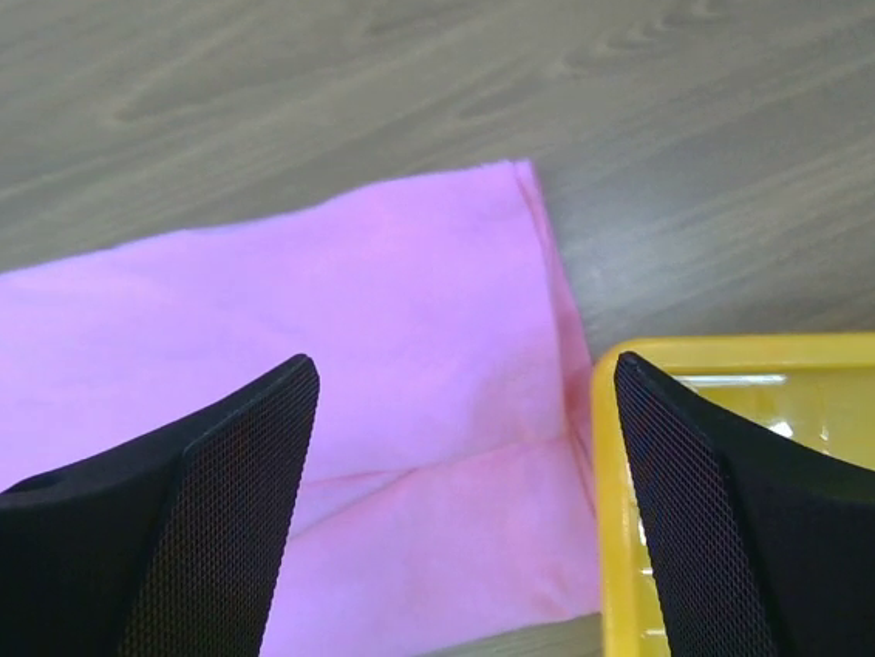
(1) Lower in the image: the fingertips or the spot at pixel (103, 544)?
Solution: The spot at pixel (103, 544) is lower in the image.
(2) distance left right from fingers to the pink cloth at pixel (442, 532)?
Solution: I'd say 1.3 cm to the left.
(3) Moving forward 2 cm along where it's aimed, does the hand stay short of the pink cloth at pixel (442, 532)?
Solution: nope
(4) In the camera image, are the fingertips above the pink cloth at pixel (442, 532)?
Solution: Yep.
